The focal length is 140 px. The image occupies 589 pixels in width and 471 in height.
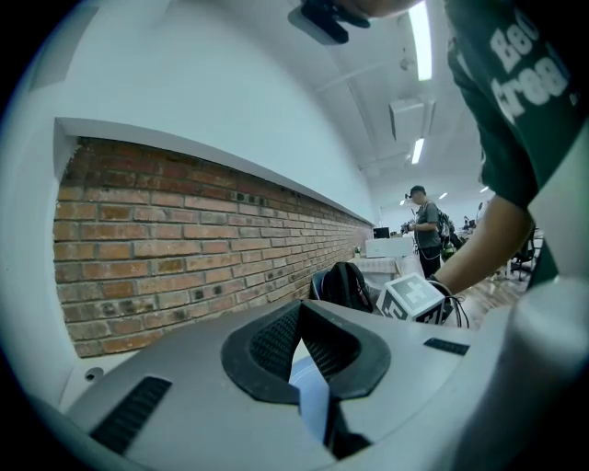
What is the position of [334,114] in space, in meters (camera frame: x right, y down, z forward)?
(0.626, -2.053, 1.891)

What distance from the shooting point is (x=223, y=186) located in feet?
1.826

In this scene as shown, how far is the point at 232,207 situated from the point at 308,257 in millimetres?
661

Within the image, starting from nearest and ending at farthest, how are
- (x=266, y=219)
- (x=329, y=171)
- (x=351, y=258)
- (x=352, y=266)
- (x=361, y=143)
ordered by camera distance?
(x=266, y=219) → (x=352, y=266) → (x=329, y=171) → (x=351, y=258) → (x=361, y=143)

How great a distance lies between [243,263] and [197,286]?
0.717 feet

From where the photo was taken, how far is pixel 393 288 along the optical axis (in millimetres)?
163

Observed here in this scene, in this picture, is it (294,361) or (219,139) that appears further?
(219,139)

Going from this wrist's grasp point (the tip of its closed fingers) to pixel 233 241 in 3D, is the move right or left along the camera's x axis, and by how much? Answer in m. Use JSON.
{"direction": "left", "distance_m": 0.288}

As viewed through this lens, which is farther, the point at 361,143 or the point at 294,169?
the point at 361,143

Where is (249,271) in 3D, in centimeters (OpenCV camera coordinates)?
(-22.4, 17.5, 62.0)

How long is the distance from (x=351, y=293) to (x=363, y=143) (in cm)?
324.3

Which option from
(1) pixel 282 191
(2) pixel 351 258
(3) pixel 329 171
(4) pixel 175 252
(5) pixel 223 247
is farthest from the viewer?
(2) pixel 351 258

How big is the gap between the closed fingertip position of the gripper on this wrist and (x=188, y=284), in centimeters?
50.4

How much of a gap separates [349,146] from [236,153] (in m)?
3.029

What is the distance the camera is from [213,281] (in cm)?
47.8

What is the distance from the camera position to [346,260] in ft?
5.844

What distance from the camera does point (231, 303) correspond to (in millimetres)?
519

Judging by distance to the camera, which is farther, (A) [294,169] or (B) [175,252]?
(A) [294,169]

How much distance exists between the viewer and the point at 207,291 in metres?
0.452

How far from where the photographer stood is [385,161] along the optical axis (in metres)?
3.159

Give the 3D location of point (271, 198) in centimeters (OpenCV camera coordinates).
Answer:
(-15.3, -21.7, 80.1)

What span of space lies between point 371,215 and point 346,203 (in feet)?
8.362

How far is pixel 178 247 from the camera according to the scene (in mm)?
392

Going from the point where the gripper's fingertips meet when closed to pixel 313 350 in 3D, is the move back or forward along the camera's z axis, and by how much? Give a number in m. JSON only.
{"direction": "back", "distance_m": 0.023}

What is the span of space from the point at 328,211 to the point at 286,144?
88.7 cm

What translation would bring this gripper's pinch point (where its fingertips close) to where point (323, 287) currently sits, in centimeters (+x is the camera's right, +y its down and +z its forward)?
(17.9, 33.2, 85.5)

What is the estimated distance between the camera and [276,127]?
2.210 ft
